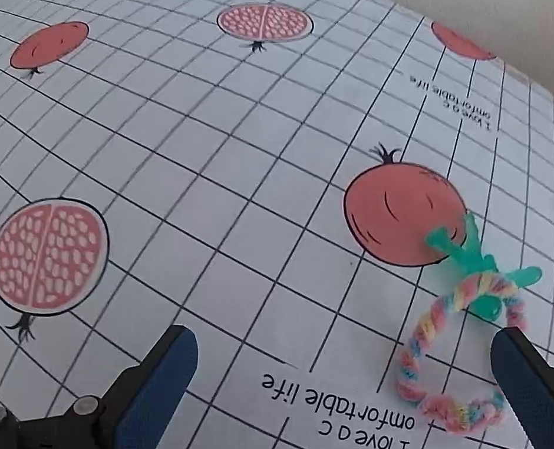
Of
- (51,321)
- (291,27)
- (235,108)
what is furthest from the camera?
(291,27)

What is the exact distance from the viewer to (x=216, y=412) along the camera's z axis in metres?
0.13

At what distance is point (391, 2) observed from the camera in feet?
0.94

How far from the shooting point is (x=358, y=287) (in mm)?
156

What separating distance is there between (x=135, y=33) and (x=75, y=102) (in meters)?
0.07

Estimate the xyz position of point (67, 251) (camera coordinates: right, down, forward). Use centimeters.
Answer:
(-10.0, 1.2, 15.0)

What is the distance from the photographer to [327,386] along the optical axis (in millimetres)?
135

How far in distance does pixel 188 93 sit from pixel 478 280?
0.18 meters

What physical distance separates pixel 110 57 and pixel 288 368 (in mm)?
224

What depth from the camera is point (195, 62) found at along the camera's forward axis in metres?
0.21

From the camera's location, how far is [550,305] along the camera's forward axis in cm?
15.7

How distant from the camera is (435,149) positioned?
20.0 cm

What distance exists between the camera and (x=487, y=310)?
5.73 inches

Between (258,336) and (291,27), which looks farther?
(291,27)

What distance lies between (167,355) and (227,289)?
59 millimetres

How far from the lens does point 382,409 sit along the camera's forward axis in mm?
131

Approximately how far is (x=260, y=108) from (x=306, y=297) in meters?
0.11

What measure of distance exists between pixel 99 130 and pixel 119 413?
0.16 metres

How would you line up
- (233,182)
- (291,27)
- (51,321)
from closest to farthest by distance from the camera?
(51,321), (233,182), (291,27)

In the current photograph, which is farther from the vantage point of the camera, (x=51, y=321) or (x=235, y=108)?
(x=235, y=108)

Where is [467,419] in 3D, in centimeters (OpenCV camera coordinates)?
(7.3, 8.0, 11.5)

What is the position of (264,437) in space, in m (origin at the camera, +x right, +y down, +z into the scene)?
(-0.008, 0.082, 0.123)

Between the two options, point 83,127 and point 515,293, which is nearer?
point 515,293
